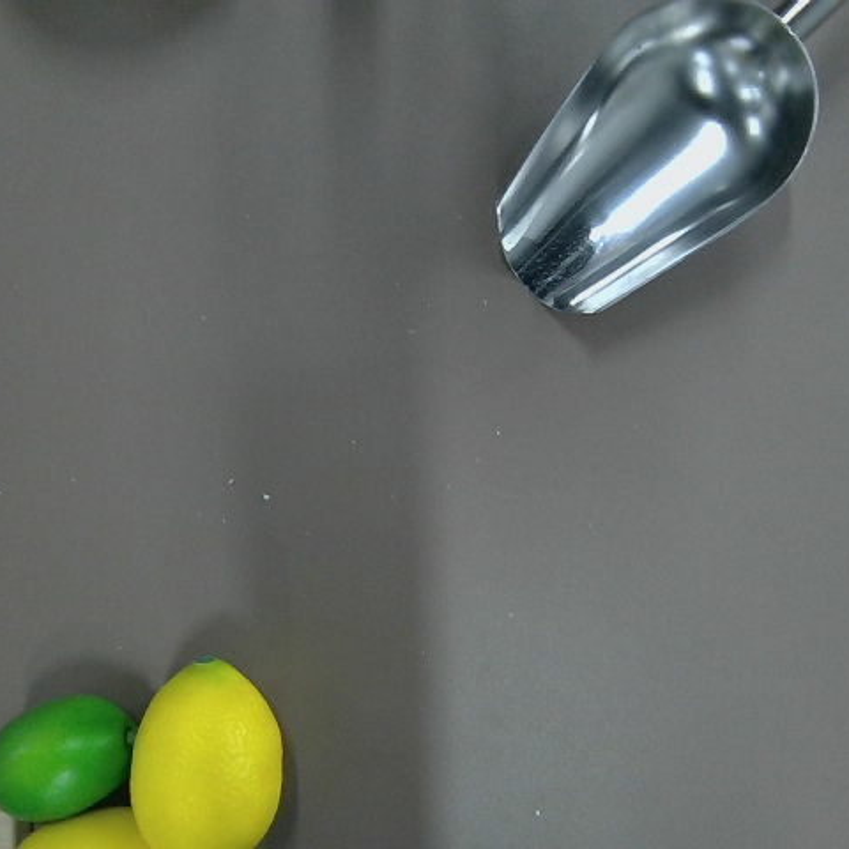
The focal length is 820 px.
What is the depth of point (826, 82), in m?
0.375
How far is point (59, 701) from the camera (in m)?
0.388
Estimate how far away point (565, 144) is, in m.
0.364
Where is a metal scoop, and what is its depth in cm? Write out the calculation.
Location: (685, 128)
Edge pixels: (591, 69), (759, 205)
Apparent size = sqrt((759 - 591)**2 + (205 - 69)**2) = 216 px
Actual size ~ 9.3 cm
Depth = focal length * actual size / apparent size = 820 * 9.3 / 216 = 35.3 cm
